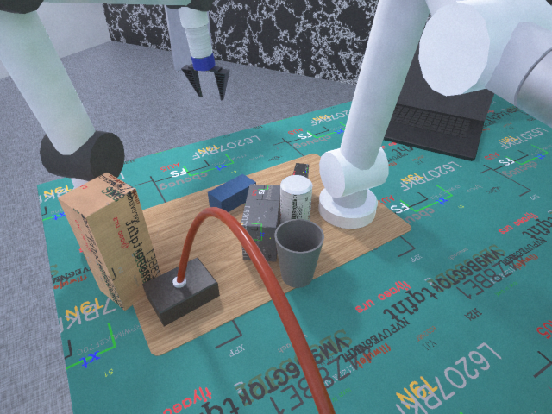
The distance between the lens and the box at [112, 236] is 51.2 cm.
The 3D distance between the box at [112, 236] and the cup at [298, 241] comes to 28.8 cm.
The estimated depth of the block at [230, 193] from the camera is 76.3 cm.
